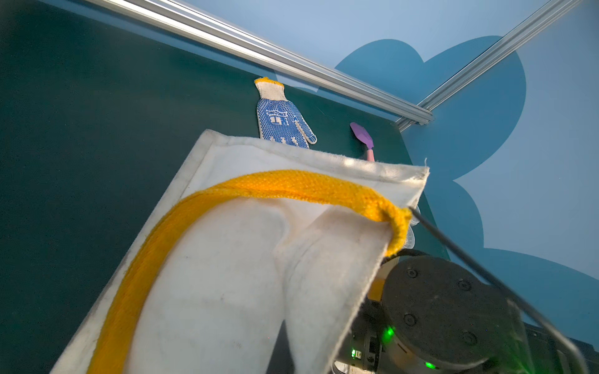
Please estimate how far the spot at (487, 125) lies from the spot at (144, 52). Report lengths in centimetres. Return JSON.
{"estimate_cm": 91.6}
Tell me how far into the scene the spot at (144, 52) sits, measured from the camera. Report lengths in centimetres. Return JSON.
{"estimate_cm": 33.8}
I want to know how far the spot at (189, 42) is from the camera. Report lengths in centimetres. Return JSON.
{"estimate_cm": 37.2}
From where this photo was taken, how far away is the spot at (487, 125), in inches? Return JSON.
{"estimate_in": 26.2}
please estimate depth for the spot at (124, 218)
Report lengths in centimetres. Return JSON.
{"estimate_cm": 25.7}
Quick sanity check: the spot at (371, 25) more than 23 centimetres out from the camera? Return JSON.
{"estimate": true}
